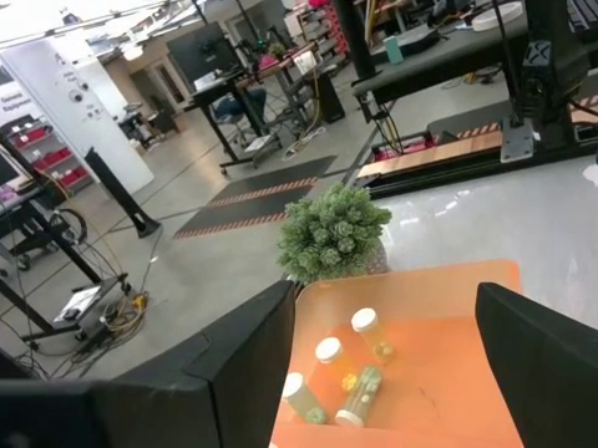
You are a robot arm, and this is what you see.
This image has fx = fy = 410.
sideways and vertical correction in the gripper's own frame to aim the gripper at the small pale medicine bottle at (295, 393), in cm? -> Left by 6.2 cm and down by 21.8 cm.
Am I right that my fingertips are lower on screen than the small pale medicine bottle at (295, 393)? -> No.
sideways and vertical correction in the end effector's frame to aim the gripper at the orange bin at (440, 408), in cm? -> Right by 6.9 cm and down by 22.0 cm.
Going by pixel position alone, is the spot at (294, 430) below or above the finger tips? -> Below.
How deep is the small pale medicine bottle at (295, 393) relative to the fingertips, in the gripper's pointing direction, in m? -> 0.204 m.
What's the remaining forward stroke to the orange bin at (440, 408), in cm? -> 18.8 cm.
